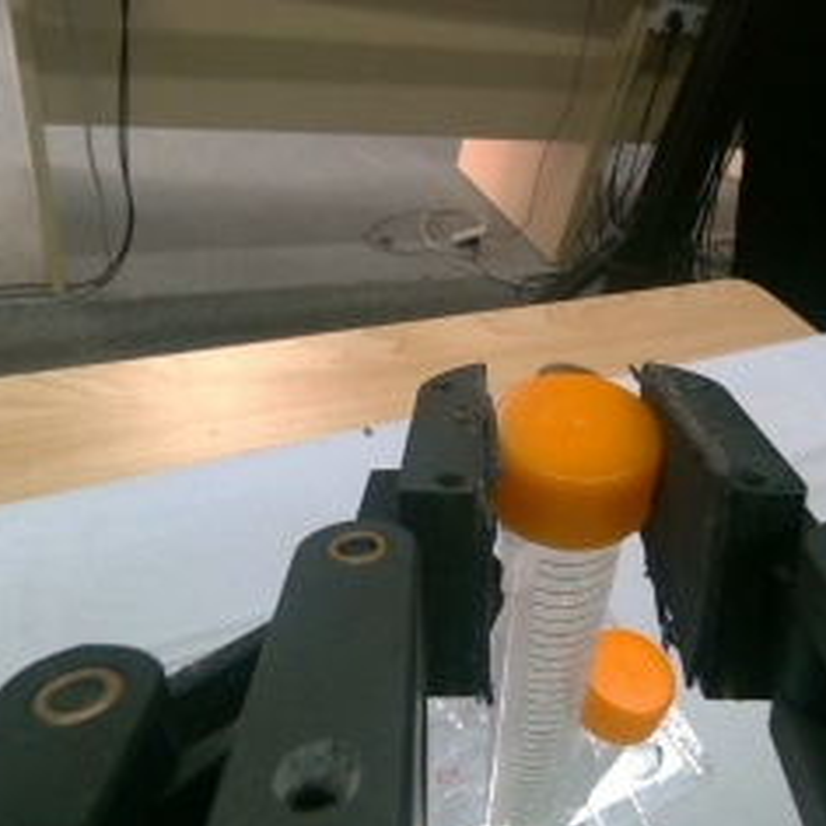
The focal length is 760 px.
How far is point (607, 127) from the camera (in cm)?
169.5
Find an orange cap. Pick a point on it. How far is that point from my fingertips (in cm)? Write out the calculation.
Where the fingertips would meet: pixel (555, 463), depth ≈ 11.2 cm
Orange cap: pixel (628, 694), depth ≈ 14.9 cm
Ahead = object depth - fingertip depth = 14.9 - 11.2 = 3.7 cm
Right of the fingertips ≈ 1.8 cm
Down from the fingertips ≈ 4.8 cm
Distance = sqrt(ahead^2 + right^2 + down^2) = sqrt(3.7^2 + 1.8^2 + 4.8^2) = 6.3 cm
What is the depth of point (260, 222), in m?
1.813
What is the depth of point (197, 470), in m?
0.323
